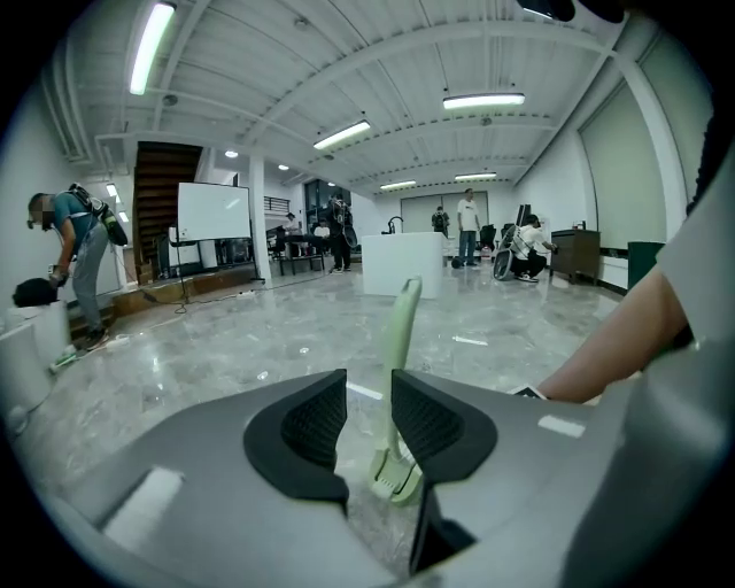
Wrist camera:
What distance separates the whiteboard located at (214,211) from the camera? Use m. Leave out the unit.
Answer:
1.97
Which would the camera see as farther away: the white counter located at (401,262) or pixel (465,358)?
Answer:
white counter located at (401,262)
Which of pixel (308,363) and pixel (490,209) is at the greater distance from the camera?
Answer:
pixel (490,209)
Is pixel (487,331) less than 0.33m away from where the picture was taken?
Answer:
no
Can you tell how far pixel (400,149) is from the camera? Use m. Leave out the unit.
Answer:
3.51
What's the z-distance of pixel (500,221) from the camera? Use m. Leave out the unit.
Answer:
5.04
